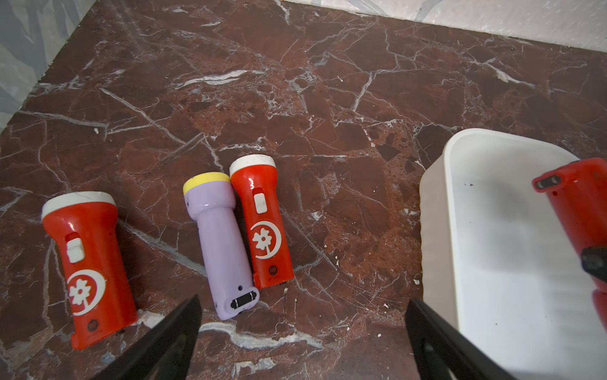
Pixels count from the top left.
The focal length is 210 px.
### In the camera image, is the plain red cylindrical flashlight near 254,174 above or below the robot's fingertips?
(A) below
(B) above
(B)

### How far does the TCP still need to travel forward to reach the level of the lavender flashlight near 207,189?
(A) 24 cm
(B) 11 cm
(B)

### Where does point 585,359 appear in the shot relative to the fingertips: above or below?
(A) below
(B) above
(A)

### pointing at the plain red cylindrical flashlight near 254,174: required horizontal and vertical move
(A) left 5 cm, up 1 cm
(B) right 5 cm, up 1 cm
(A)

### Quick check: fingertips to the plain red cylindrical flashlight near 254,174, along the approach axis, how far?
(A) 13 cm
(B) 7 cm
(A)

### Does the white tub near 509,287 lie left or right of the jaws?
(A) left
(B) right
(B)

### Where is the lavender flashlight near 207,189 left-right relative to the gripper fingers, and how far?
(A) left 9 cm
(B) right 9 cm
(A)

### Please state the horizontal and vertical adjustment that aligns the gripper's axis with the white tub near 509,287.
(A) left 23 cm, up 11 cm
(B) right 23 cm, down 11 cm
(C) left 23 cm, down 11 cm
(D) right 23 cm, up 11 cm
(B)

